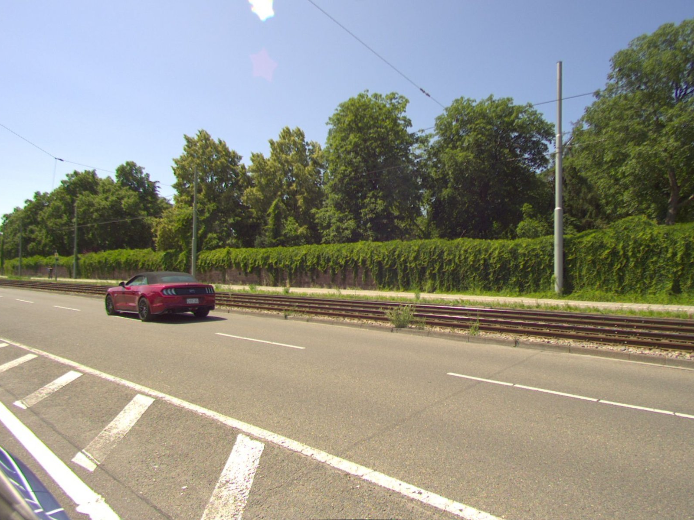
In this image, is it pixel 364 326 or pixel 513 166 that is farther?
pixel 513 166

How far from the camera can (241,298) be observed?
12.0m

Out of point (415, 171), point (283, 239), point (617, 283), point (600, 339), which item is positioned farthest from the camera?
point (283, 239)

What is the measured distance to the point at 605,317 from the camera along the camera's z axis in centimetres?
1282

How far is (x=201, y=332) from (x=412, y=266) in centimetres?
1607

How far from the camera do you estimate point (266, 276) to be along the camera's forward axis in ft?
110

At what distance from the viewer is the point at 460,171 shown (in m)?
33.8

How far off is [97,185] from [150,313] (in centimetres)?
7060

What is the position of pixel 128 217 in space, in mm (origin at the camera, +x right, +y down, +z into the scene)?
(-31172, -5960, 63136)

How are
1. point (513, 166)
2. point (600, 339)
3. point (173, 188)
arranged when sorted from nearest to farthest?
point (600, 339), point (513, 166), point (173, 188)

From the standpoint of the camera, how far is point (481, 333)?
31.6ft

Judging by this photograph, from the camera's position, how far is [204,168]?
146 feet

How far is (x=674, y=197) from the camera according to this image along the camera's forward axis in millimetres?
24044

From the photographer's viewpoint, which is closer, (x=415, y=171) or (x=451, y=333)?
(x=451, y=333)

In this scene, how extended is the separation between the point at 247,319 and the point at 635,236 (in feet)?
51.2

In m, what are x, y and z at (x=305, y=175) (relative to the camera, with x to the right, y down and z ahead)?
(-3.96, -7.83, 41.34)

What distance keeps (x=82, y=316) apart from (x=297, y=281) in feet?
58.3

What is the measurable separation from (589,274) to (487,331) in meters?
10.6

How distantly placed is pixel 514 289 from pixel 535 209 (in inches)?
474

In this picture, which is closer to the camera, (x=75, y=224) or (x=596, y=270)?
(x=596, y=270)

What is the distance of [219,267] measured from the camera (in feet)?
124

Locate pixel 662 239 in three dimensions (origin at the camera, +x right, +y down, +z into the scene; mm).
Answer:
(12511, -790, 16726)

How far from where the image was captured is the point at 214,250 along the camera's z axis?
40.7 m
